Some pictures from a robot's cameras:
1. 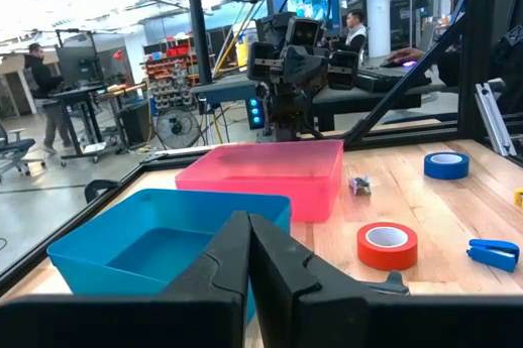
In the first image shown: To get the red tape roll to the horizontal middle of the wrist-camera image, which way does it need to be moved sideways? left
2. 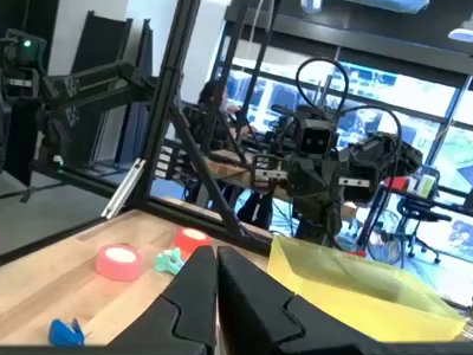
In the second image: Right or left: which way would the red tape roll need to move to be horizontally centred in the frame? right
